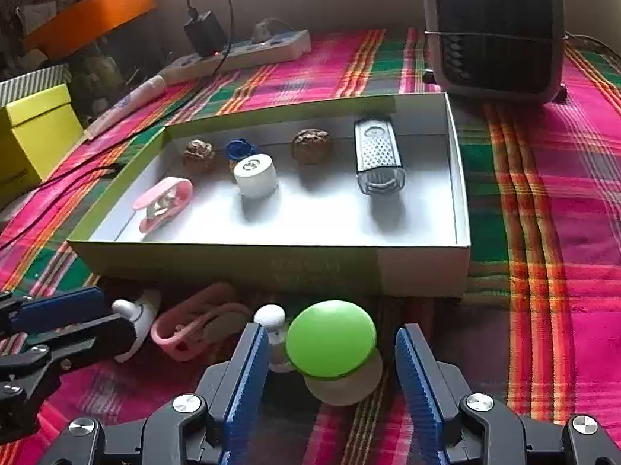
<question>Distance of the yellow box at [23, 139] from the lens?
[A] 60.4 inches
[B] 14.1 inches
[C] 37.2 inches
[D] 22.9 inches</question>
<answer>B</answer>
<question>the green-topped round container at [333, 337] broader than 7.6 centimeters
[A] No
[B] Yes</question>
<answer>A</answer>
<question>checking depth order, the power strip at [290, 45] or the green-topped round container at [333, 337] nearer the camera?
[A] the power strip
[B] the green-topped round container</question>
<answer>B</answer>
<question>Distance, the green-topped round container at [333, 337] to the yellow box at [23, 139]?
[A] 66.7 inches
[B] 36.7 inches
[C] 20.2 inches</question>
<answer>C</answer>
